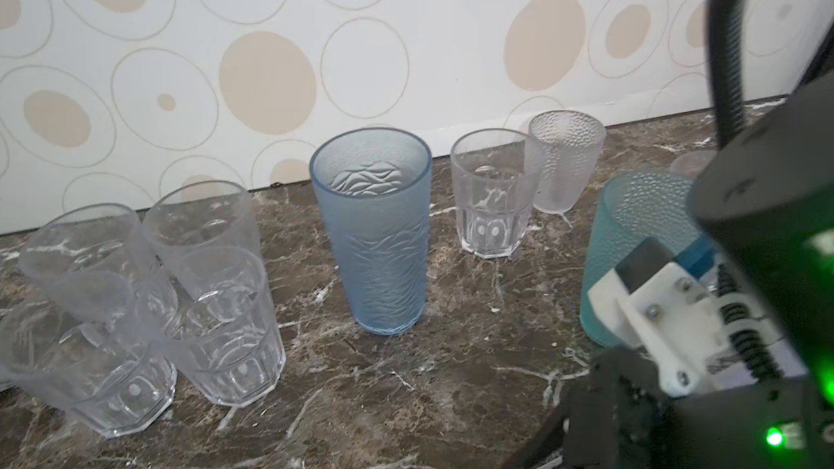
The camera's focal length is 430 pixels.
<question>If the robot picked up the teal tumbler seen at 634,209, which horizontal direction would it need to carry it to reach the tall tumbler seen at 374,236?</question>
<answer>left</answer>
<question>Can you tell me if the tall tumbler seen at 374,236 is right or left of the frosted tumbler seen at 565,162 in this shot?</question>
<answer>left</answer>
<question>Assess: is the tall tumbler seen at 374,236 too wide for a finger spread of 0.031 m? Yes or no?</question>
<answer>yes</answer>
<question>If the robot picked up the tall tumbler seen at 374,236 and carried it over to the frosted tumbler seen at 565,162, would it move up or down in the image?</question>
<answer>up</answer>
